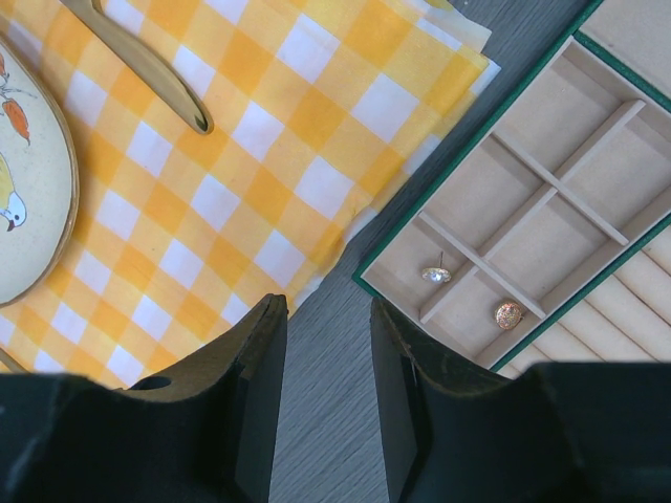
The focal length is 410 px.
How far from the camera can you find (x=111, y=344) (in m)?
0.294

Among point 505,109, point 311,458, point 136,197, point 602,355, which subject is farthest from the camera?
point 311,458

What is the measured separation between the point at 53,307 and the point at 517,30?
34.3 cm

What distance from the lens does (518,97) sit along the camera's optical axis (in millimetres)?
192

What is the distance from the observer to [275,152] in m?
0.225

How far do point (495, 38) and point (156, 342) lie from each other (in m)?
0.273

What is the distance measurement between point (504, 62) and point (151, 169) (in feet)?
0.672

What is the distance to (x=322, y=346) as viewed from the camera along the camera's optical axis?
25.9 cm

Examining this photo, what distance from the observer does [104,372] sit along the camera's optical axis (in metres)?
0.301

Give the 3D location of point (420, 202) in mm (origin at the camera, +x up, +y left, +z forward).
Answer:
(25, -41, 200)

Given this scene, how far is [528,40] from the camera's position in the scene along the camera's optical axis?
19.1 centimetres

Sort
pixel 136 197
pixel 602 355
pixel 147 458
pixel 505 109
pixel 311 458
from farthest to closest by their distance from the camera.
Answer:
pixel 311 458, pixel 136 197, pixel 602 355, pixel 505 109, pixel 147 458

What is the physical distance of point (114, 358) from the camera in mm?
296

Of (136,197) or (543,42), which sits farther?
(136,197)

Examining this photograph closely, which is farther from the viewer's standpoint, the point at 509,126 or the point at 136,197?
the point at 136,197

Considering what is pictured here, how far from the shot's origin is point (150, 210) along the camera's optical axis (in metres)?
0.257

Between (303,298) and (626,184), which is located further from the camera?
(303,298)

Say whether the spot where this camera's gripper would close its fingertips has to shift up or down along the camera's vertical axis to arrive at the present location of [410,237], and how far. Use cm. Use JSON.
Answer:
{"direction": "up", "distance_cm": 2.7}

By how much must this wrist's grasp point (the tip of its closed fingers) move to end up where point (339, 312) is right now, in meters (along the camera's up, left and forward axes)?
(-0.018, -0.005, 0.101)

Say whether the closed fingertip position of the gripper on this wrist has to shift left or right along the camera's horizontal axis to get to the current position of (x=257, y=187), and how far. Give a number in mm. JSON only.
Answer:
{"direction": "left", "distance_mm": 41}

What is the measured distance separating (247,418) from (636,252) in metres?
0.184

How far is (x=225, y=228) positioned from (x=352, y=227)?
0.078m

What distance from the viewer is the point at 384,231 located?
23.0cm

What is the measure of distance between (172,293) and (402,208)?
0.521 feet

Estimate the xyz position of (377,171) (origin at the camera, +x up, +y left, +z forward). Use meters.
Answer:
(0.042, -0.021, 0.208)

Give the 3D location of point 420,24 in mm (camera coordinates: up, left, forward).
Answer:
(108, -40, 193)

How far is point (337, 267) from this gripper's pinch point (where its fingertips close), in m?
0.094
